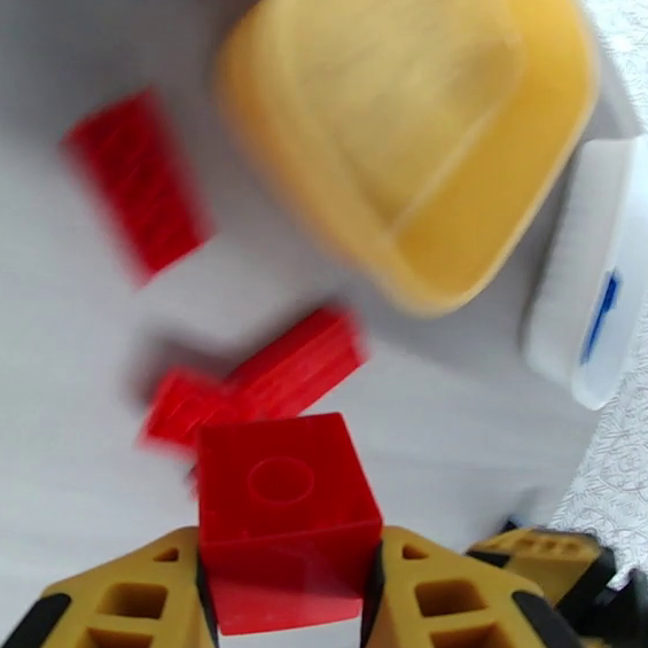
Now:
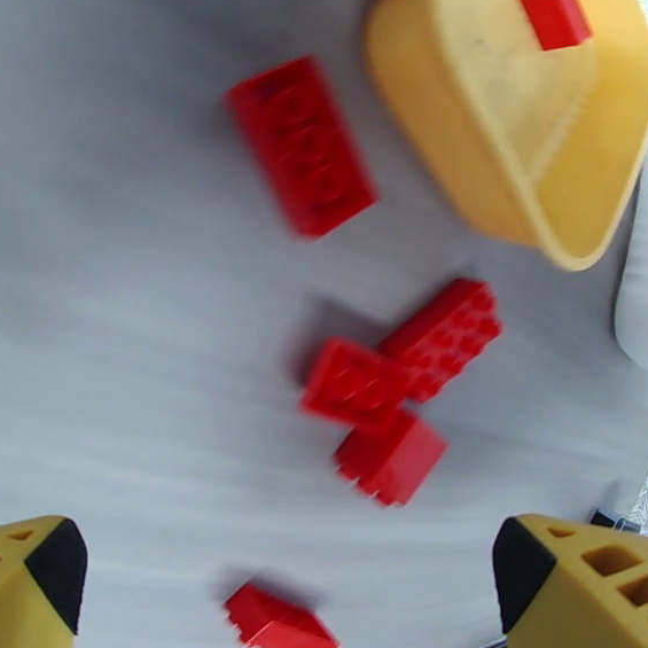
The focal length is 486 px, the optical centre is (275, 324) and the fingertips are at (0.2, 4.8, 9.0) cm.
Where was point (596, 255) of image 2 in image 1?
[474, 291]
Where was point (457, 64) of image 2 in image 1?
[287, 109]
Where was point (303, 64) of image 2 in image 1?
[134, 102]
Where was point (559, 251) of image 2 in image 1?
[422, 295]
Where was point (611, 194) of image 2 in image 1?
[504, 225]
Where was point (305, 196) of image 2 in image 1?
[140, 235]
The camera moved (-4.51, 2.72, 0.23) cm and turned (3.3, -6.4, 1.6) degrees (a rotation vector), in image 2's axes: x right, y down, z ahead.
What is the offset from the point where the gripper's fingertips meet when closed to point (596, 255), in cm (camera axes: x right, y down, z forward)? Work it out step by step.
Match in image 1: (474, 291)
Lens distortion: too large to triangulate
Estimated depth ≈ 19.7 cm
Right of the camera ≈ 16.0 cm
Down from the camera ≈ -3.5 cm
From the fingertips = (right, down, depth) − fingertips = (16.0, -3.5, 19.7) − (0.2, 4.8, 9.0) = (15.8, -8.3, 10.7) cm
Between the fingers? no
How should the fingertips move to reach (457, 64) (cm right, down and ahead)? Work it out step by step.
Match in image 1: (287, 109)
Lens distortion: too large to triangulate
Estimated depth ≈ 13.7 cm
Right of the camera ≈ 6.2 cm
Down from the camera ≈ -8.8 cm
From the fingertips = (right, down, depth) − fingertips = (6.2, -8.8, 13.7) − (0.2, 4.8, 9.0) = (6.0, -13.6, 4.7) cm
Between the fingers? no
